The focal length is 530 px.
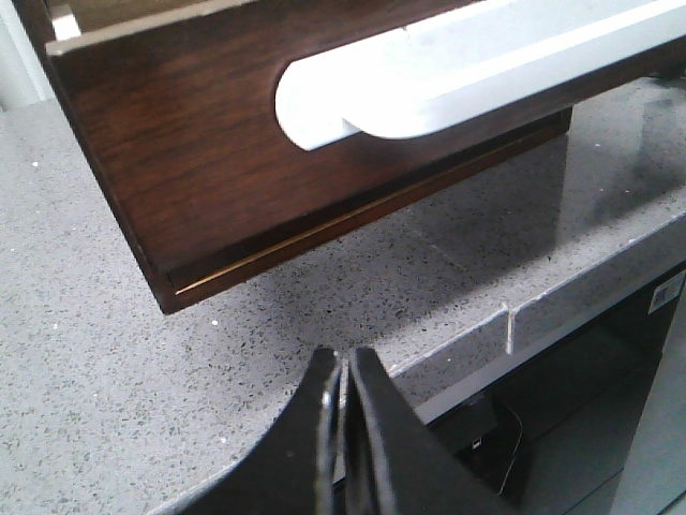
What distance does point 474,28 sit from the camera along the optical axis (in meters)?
0.194

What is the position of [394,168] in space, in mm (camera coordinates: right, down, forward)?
(21, -27, 215)

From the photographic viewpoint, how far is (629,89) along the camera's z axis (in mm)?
491

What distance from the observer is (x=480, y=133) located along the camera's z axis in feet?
0.737

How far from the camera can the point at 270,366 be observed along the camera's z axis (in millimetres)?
297

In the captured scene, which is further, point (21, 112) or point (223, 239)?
point (21, 112)

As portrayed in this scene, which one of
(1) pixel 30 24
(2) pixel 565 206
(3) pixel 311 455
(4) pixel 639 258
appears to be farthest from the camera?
(2) pixel 565 206

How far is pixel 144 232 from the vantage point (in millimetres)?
177

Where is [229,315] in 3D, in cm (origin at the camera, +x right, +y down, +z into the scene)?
(-7.2, 5.0, 33.4)

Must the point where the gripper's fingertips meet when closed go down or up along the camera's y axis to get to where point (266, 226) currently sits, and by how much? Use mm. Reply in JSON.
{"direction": "up", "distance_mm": 37}

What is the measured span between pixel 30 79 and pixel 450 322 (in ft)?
2.372

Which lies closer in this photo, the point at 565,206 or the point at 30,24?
the point at 30,24

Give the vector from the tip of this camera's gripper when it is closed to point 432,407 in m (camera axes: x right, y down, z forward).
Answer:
(0.052, 0.065, 0.189)

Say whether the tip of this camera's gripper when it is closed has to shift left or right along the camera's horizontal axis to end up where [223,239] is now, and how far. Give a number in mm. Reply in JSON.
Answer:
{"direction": "left", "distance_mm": 43}

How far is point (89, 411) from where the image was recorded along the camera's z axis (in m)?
0.292

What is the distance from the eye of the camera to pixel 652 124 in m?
0.437

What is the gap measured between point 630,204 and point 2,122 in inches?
28.77

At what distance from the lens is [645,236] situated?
0.333 meters

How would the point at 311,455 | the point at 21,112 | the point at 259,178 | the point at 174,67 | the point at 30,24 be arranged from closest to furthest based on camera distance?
the point at 311,455 < the point at 174,67 < the point at 259,178 < the point at 30,24 < the point at 21,112

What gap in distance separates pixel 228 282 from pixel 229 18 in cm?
21.8

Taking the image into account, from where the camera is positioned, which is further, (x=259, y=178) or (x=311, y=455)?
(x=259, y=178)

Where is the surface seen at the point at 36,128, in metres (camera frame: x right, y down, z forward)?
(-0.379, -0.134, 0.661)

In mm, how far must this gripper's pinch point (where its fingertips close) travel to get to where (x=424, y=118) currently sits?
91

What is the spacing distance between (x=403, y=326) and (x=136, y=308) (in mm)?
180

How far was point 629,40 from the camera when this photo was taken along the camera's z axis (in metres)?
0.193

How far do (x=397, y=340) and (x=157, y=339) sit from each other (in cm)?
14.9

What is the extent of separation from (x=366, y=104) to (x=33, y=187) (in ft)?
1.540
